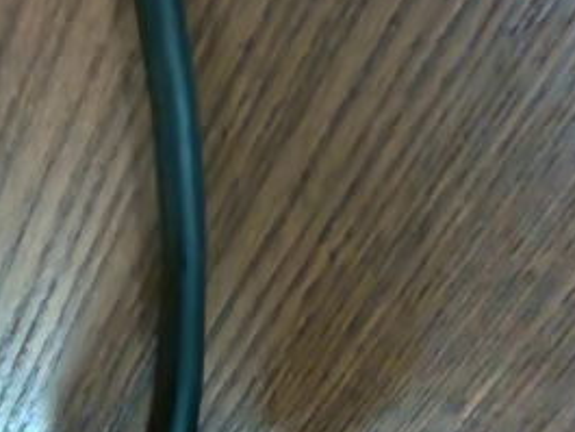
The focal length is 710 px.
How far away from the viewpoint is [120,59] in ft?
0.264

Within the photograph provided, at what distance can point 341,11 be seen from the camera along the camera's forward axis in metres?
0.079

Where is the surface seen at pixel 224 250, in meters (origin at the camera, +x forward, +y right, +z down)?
(0.086, -0.008, 0.004)

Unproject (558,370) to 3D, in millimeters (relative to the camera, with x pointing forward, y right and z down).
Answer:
(90, 32, 18)

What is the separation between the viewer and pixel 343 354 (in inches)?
3.53

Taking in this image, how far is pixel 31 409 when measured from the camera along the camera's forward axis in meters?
0.092

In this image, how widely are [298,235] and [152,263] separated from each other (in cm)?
1.8

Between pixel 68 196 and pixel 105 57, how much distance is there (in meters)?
0.018

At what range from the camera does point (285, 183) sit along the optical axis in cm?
8.4

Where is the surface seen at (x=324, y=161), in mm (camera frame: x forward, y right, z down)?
(83, 4, -6)

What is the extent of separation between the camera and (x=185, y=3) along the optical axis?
7.9cm

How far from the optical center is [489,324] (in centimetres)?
8.9

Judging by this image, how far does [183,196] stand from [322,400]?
0.032 m

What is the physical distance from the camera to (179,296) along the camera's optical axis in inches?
3.36

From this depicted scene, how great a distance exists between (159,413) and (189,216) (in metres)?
0.028

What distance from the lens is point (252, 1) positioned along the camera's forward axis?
0.079 m
